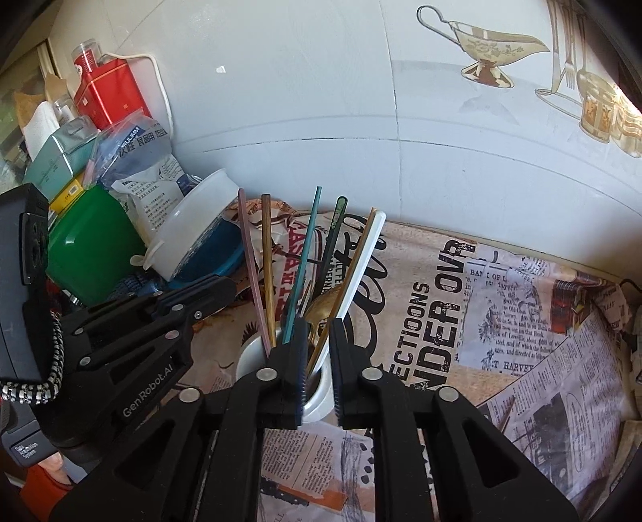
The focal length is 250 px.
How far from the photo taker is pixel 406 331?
286 mm

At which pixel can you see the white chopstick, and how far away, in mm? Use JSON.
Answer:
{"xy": [361, 265], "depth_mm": 149}

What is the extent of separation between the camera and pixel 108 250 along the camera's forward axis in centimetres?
31.4

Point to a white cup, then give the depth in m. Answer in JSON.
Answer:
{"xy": [251, 353], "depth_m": 0.221}

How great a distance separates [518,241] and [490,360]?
16.8 centimetres

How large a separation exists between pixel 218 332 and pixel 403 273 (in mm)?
286

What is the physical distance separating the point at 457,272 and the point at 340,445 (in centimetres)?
27.6

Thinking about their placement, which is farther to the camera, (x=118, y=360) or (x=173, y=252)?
(x=173, y=252)

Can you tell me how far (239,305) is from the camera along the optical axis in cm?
36.9

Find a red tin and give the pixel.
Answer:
[108,92]

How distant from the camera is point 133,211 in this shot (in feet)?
0.896

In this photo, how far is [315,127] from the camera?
275 millimetres

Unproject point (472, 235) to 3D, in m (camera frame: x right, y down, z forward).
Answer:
(0.222, -0.043, 0.295)

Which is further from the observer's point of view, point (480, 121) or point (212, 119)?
point (212, 119)

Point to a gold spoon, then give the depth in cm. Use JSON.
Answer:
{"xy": [321, 309], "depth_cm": 17.7}

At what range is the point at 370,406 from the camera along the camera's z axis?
0.067 metres

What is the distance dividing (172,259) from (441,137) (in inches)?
13.84

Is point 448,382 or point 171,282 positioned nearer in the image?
point 448,382

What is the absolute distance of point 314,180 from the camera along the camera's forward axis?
34.6cm

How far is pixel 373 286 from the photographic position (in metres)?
0.337

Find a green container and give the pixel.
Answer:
[88,241]

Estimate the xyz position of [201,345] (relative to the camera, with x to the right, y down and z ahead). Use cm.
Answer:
(-17.1, 12.3, 33.7)
